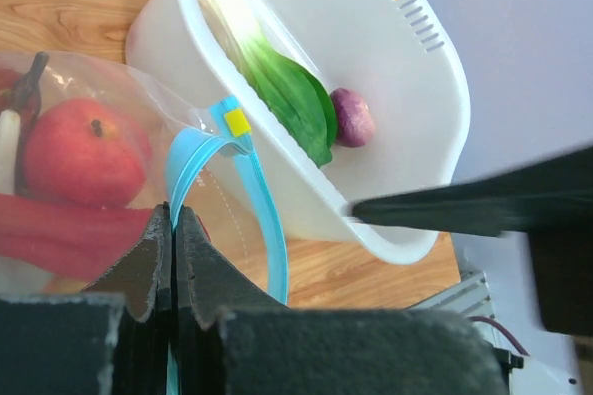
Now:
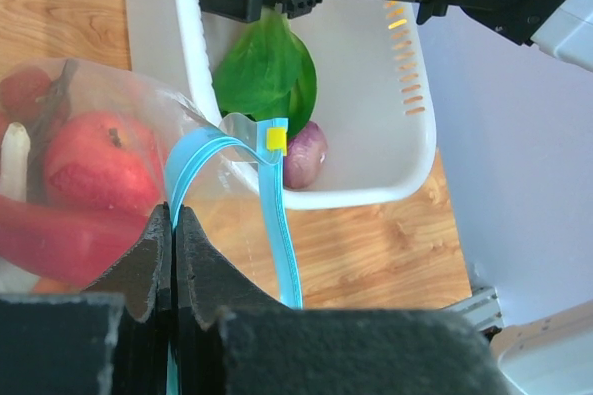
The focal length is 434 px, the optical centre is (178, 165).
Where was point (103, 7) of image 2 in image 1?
[72, 1]
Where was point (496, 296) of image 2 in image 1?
[485, 280]
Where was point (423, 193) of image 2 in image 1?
hidden
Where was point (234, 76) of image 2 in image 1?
hidden
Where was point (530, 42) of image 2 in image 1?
moved
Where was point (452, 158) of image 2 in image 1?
hidden
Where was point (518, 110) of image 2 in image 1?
[508, 92]
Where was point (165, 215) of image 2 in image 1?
on the gripper
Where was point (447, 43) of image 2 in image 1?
hidden
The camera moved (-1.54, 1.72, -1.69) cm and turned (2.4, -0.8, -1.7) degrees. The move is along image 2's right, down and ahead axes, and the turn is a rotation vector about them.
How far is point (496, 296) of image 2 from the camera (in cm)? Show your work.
In image 1: (485, 280)
Lens distortion: small
Without the rotation = (485, 280) rotated by (-2.4, 0.8, 1.7) degrees = (494, 310)
Parallax in y = 310 - 296 = 14 px
Pixels from centre = 310 - 165 = 145 px
Depth = (focal length * move down - pixels from centre * move ahead) / parallax = (434 * 1.72 - 145 * (-1.69)) / 14 = (746.48 - (-245.05)) / 14 = 991.53 / 14 = 70.8 cm
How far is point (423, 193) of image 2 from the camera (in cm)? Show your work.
In image 1: hidden, so can't triangulate
Depth: about 66.0 cm
